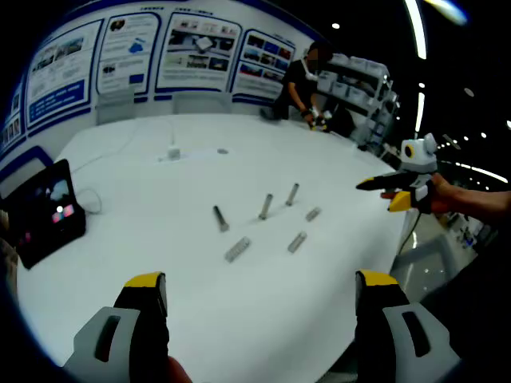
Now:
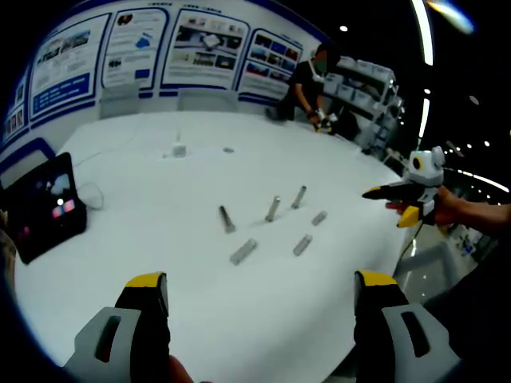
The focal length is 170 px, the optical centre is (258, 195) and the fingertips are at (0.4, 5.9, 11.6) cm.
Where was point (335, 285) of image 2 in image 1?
[333, 282]
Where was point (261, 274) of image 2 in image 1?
[255, 272]
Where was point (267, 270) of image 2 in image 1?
[261, 267]
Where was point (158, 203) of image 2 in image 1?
[154, 205]
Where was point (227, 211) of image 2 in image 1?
[221, 211]
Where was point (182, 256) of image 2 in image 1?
[178, 256]
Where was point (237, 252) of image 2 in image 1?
[231, 250]
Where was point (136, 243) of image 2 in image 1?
[134, 245]
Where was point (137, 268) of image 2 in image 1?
[136, 269]
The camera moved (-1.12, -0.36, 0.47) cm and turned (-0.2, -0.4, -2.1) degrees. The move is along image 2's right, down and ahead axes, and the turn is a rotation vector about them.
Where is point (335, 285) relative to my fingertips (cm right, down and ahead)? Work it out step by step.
In image 1: (333, 282)
Lens distortion: too large to triangulate
Estimated depth ≈ 24.9 cm
Right of the camera ≈ 13.8 cm
Down from the camera ≈ 16.0 cm
Offset = (right, down, depth) - fingertips = (13.8, 16.0, 24.9) - (0.4, 5.9, 11.6) = (13.4, 10.1, 13.3) cm
Is that point where the fingertips would close? no
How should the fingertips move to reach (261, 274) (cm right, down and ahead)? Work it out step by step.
In image 1: (255, 272)
Lens distortion: small
Corrected for the turn = (255, 272) rotated by (0.2, 0.4, 2.1) degrees = (253, 271)
Shift in x = 253 - 261 = -8 px, too small to triangulate
Estimated depth ≈ 24.0 cm
Right of the camera ≈ 0.5 cm
Down from the camera ≈ 12.1 cm
Offset = (right, down, depth) - fingertips = (0.5, 12.1, 24.0) - (0.4, 5.9, 11.6) = (0.1, 6.2, 12.4) cm
Is that point where the fingertips would close? no
